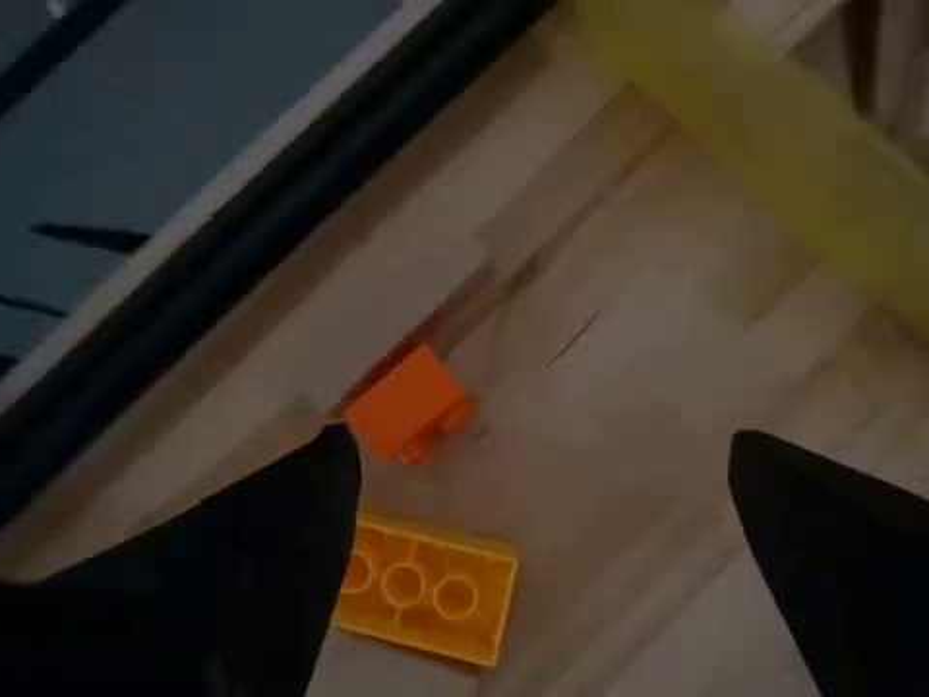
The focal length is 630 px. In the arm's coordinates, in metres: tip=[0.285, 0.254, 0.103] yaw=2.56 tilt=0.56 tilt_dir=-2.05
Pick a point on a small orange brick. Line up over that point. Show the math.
Small orange brick: at (409, 405)
Going straight down, the gripper lands at: (551, 473)
Error right in the image ≈ -0.041 m
Error up in the image ≈ 0.019 m
Image right, in the arm's axes = (cos(yaw), sin(yaw)) = (cos(2.56), sin(2.56)) = (-0.836, 0.549)
Image up, in the arm's axes = (-sin(yaw), cos(yaw)) = (-0.549, -0.836)
Move = error right × image right + error up × image up = -0.041 × (-0.836, 0.549) + 0.019 × (-0.549, -0.836) = (0.024, -0.038) m
Goal = tip + move = (0.285, 0.254) + (0.024, -0.038) = (0.309, 0.216) m
Distance to move = √(0.024² + (-0.038)²) = 0.045 m
Lined up before moving (within 0.02 m)? 0.045 ≥ 0.02, so no
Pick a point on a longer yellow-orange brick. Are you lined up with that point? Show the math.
Longer yellow-orange brick: at (428, 585)
Going straight down, the gripper lands at: (551, 473)
Error right in the image ≈ -0.037 m
Error up in the image ≈ -0.033 m
Image right, in the arm's axes = (cos(yaw), sin(yaw)) = (cos(2.56), sin(2.56)) = (-0.836, 0.549)
Image up, in the arm's axes = (-sin(yaw), cos(yaw)) = (-0.549, -0.836)
Move = error right × image right + error up × image up = -0.037 × (-0.836, 0.549) + (-0.033) × (-0.549, -0.836) = (0.049, 0.007) m
Goal = tip + move = (0.285, 0.254) + (0.049, 0.007) = (0.334, 0.261) m
Distance to move = √(0.049² + 0.007²) = 0.049 m
Lined up (within 0.02 m)? 0.049 ≥ 0.02, so no
